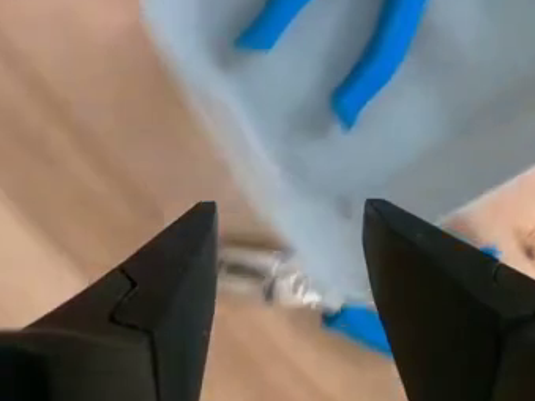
For alignment with the grey tray @ x=207, y=52, the direction of travel is left.
Along where the gripper points, the separation between its tips and the grey tray @ x=207, y=52 is 13.3 centimeters.
